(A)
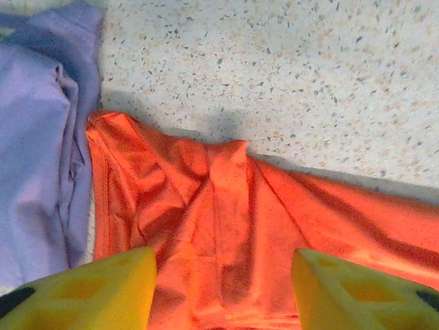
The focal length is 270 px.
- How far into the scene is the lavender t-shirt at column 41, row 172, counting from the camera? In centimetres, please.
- ~18.0 centimeters
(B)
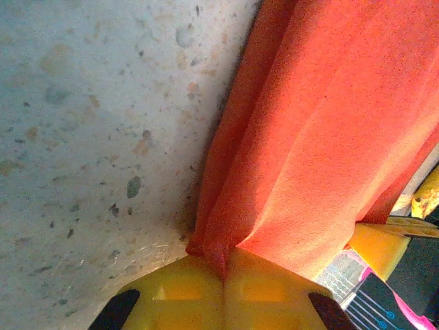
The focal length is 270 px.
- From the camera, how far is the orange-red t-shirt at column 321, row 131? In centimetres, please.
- ~9.6 centimeters
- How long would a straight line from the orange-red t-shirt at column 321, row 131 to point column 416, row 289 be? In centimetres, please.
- ~16.0 centimeters
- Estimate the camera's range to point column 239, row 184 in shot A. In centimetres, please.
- ~19.0 centimeters
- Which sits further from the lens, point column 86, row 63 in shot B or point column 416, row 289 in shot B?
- point column 416, row 289 in shot B
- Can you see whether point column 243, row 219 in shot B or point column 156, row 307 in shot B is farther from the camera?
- point column 243, row 219 in shot B
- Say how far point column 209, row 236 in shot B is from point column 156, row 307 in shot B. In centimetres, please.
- ~2.8 centimeters
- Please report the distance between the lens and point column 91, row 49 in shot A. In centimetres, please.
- ~18.3 centimeters
